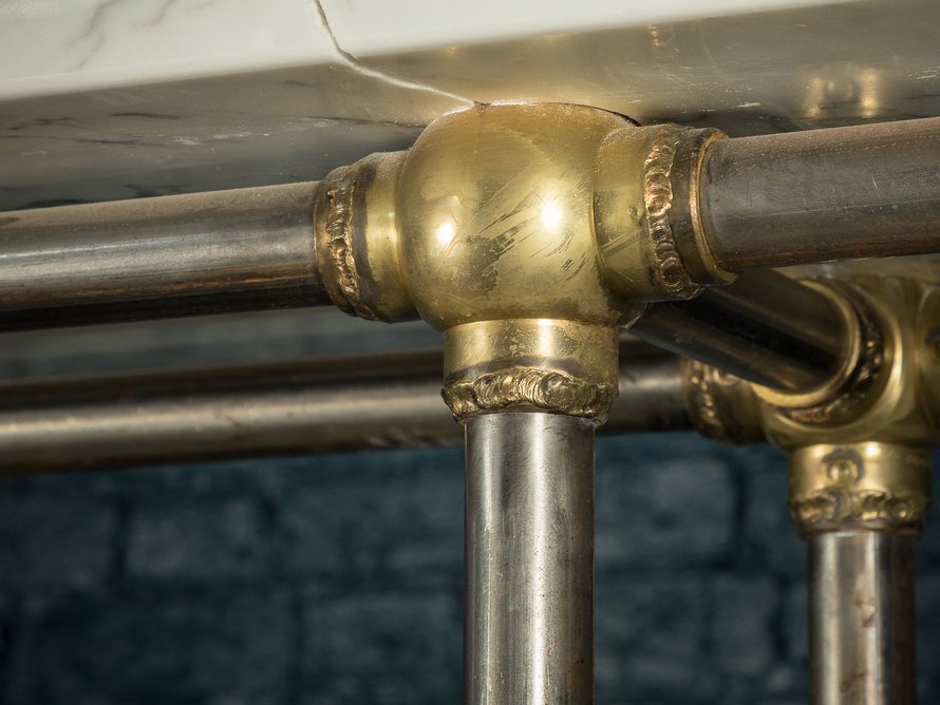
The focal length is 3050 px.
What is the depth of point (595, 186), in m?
0.832
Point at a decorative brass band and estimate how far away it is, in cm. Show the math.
Position in the image: (531, 368)
Edge pixels: (445, 366), (618, 368)
Size in pixels = √((618 - 445)² + (368 - 366)²) = 173 px
True size ≈ 4.7 cm
Depth = focal length × true size / size in pixels = 3050 × 4.7 / 173 = 82.9 cm
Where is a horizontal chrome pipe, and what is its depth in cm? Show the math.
Position in the image: (758, 330)
Edge pixels: (640, 320), (851, 341)
Size in pixels = √((851 - 640)² + (341 - 320)²) = 212 px
True size ≈ 6.6 cm
Depth = focal length × true size / size in pixels = 3050 × 6.6 / 212 = 95.0 cm
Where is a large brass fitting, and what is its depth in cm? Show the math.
Position in the image: (522, 244)
Edge pixels: (319, 260), (699, 231)
Size in pixels = √((699 - 319)² + (260 - 231)²) = 381 px
True size ≈ 10.4 cm
Depth = focal length × true size / size in pixels = 3050 × 10.4 / 381 = 83.3 cm
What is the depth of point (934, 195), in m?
0.789
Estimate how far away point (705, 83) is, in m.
0.858
